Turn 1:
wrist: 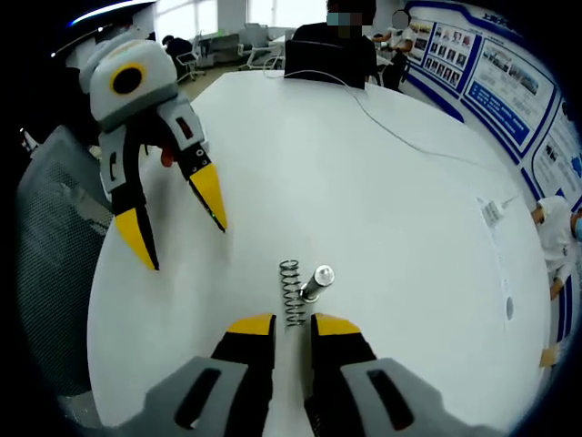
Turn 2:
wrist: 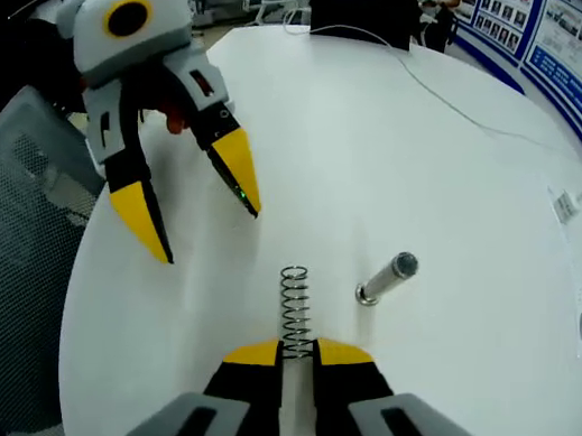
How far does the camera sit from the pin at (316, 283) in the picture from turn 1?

9.9 cm

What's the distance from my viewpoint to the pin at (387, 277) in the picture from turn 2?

9.6 cm

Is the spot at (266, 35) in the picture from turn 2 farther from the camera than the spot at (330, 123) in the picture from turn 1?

Yes

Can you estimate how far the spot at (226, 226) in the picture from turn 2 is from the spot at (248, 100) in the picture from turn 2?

16.5 cm

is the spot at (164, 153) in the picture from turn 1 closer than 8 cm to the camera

No

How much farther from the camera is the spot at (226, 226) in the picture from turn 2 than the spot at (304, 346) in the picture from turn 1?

3.8 cm

